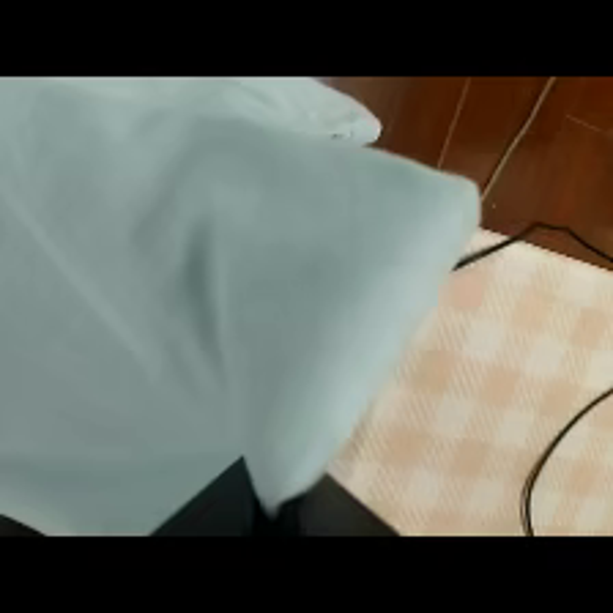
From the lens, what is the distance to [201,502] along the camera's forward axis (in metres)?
0.149

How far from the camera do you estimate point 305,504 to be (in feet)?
0.490

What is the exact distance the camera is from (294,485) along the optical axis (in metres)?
0.161
